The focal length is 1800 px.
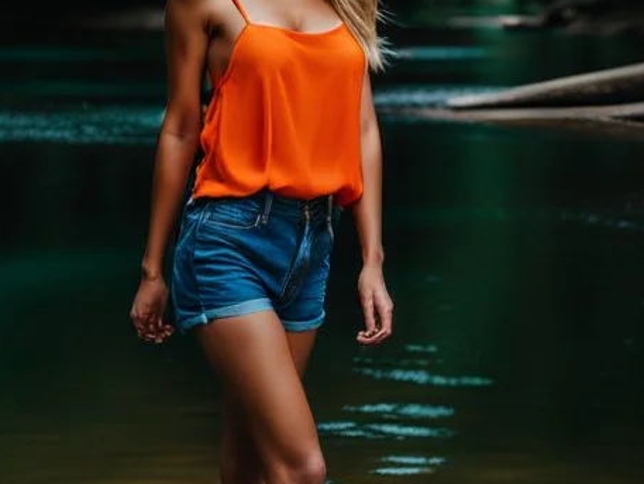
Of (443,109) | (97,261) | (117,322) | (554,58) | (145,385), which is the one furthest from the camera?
(554,58)

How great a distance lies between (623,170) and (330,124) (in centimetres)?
868

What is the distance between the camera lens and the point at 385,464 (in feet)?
16.1

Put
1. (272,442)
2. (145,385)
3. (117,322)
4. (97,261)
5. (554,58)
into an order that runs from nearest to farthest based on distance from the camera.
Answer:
(272,442)
(145,385)
(117,322)
(97,261)
(554,58)

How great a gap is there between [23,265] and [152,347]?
76.3 inches

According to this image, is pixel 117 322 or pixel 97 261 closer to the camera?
pixel 117 322

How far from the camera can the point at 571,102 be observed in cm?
1600

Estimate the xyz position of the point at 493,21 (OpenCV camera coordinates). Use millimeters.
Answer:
(5327, -6814, 55744)

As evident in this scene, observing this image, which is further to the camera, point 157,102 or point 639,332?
point 157,102

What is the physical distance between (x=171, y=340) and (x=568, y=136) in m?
8.39

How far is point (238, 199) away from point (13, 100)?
49.1 ft

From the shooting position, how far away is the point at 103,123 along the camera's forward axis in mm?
15430

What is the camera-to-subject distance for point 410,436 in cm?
521

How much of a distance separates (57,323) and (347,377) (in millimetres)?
1374

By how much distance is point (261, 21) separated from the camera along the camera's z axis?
350 centimetres

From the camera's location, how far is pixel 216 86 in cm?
353

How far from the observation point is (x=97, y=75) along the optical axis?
2273cm

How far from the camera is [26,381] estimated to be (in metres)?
5.85

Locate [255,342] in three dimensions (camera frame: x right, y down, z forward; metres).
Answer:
(-0.13, 0.19, 3.40)

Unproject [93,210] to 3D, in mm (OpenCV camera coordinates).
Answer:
(-1269, -171, 9957)

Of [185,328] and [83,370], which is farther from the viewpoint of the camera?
[83,370]

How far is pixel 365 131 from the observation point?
374 centimetres

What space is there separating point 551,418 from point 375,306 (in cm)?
184
